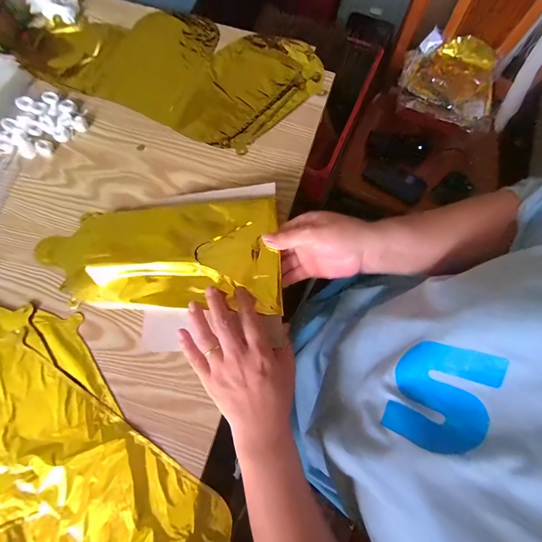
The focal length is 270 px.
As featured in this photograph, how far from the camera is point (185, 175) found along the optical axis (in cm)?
37.2

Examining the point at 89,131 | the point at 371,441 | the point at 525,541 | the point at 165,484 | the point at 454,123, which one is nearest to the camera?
the point at 525,541

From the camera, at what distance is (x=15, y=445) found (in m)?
0.287

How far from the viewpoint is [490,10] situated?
0.792 m

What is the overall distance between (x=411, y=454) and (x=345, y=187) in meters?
0.789

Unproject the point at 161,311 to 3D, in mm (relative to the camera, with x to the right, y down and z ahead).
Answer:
(-128, 47, 319)

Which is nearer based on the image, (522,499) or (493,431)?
(522,499)

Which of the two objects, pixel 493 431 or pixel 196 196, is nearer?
pixel 493 431

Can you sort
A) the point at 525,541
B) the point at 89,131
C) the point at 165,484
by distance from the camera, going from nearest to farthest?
1. the point at 525,541
2. the point at 165,484
3. the point at 89,131

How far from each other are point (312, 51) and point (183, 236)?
357 millimetres

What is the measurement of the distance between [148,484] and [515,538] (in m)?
0.297

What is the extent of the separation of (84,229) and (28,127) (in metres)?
0.181

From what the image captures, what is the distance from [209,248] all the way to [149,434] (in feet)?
0.692

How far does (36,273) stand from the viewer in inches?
13.35

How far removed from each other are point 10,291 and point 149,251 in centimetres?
18.2

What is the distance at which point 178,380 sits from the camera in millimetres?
306

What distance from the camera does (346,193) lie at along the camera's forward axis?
2.798 ft

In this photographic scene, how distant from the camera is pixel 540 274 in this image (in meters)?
0.181

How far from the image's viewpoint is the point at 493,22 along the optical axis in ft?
2.676

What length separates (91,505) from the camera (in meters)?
0.277

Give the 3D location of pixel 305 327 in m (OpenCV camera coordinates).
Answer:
(0.054, 0.090, 0.429)

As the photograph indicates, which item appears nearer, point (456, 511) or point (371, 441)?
point (456, 511)

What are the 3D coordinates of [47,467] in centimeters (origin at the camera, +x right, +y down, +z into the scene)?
(-23.4, 20.5, 28.4)
